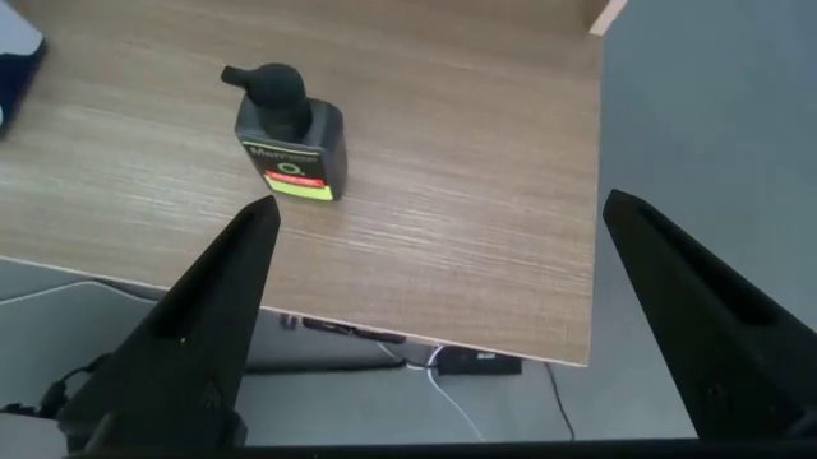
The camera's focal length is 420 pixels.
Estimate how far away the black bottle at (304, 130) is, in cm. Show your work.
Physical size ≈ 6.7 cm
Edge pixels: (237, 137), (342, 127)
Size in the image = √((342 − 237)² + (137 − 127)²) = 105 px
Distance from the camera = focal length × physical size / size in the image = 420 × 6.7 / 105 = 26.8 cm
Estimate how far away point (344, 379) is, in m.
0.994
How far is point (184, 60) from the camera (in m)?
0.380
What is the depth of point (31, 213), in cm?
33.4
